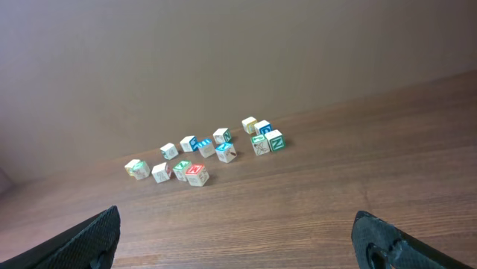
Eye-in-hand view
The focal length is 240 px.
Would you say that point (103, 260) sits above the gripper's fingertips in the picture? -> no
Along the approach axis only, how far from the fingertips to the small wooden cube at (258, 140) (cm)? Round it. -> roughly 36 cm
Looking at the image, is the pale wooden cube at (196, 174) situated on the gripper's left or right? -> left
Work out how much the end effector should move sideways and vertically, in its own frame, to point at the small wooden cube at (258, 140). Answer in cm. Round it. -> 4 cm right, then 14 cm down
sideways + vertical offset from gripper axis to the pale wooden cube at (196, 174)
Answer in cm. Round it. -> 8 cm left, then 19 cm down
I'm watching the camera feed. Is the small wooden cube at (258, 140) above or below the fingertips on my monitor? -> above
